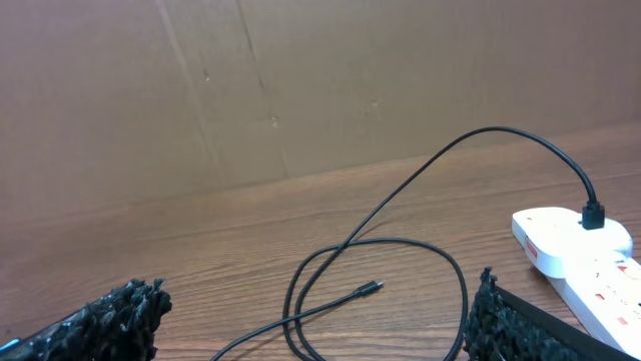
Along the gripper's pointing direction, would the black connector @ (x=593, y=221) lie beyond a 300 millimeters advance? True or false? false
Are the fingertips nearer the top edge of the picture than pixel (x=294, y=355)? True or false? true
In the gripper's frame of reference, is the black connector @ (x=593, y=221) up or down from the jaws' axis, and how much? 68 millimeters down
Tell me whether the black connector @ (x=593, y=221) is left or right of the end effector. right
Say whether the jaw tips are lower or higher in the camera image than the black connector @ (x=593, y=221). lower
